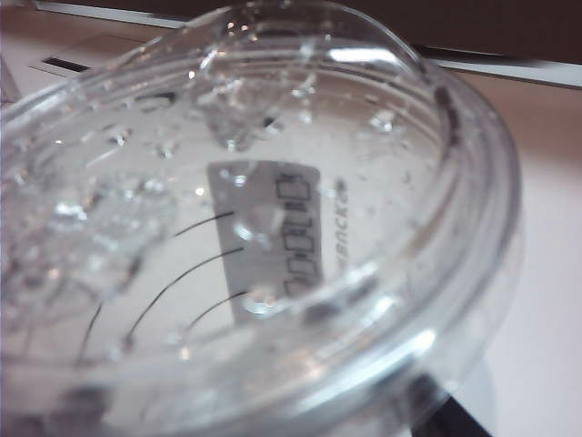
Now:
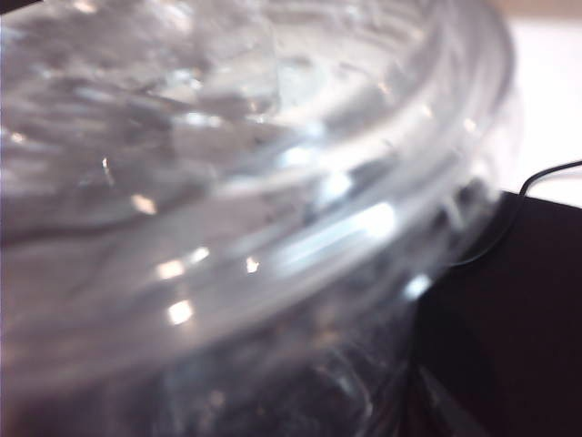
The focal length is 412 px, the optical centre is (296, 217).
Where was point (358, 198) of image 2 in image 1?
out of view
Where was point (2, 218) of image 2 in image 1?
out of view
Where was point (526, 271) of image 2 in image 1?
out of view
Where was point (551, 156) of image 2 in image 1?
out of view
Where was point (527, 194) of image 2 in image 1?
out of view
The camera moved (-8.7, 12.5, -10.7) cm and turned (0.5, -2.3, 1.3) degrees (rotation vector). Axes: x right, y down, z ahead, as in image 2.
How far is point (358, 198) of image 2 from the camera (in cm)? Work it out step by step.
Match in image 1: out of view, so can't triangulate
Depth by eye ≈ 23.1 cm
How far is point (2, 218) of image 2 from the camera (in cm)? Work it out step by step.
Match in image 1: out of view, so can't triangulate
Depth by eye ≈ 24.5 cm
